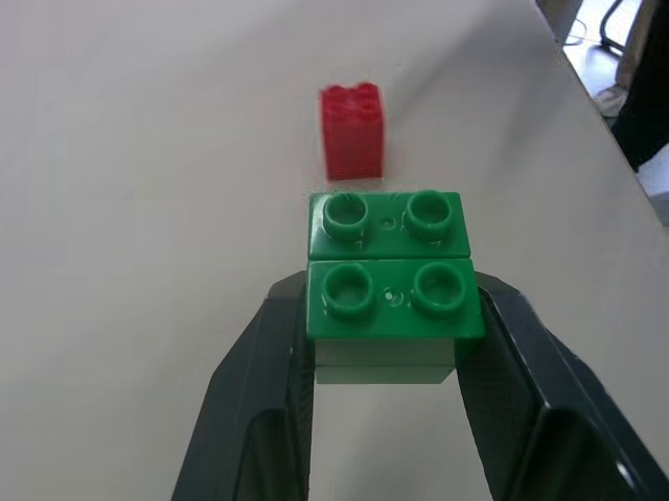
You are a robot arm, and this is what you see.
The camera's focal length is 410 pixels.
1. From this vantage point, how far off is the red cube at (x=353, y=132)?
Roughly 8.2 inches from the viewpoint.
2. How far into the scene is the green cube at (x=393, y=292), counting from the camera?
Estimated at 3.0 inches.
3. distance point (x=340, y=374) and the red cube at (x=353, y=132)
Best guess: 5.7 inches.
